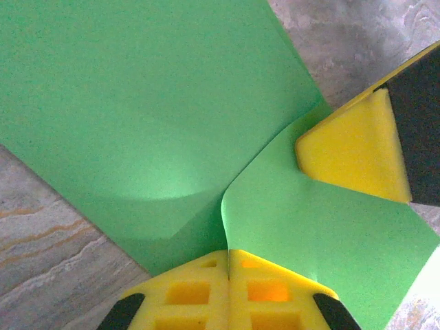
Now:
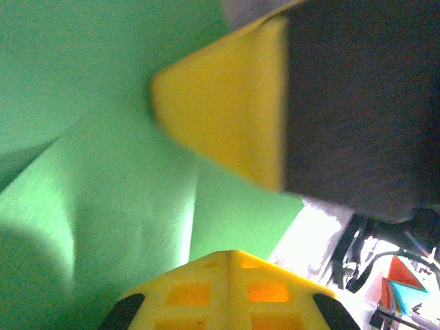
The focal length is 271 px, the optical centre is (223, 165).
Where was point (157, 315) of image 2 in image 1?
on the gripper
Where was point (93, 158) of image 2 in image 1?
[248, 200]
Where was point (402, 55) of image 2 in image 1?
out of view
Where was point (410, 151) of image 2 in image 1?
out of view
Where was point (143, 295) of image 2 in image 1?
on the gripper
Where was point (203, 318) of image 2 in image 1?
on the gripper
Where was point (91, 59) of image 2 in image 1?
[242, 134]
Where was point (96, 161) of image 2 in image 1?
[251, 202]
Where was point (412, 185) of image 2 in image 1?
out of view
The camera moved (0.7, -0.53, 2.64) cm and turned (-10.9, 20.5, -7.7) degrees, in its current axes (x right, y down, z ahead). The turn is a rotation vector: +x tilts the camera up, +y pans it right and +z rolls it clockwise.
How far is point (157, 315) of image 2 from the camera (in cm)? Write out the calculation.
Match in image 1: it moves with the camera, so can't triangulate
Estimated depth ~ 5.7 cm
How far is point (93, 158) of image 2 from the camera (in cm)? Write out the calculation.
Match in image 1: (248, 200)
Lens distortion: small
Corrected for the turn = (248, 200) rotated by (10.9, -20.5, 7.7) degrees = (148, 145)
Disparity in x = 148 - 93 = 55 px
Pixels from centre = 148 - 223 = -75 px
Depth = (focal length * move right - pixels from centre * move ahead) / disparity = (271 * 0.7 - (-75) * 2.64) / 55 = (189.7 - (-198)) / 55 = 387.7 / 55 = 7.0 cm
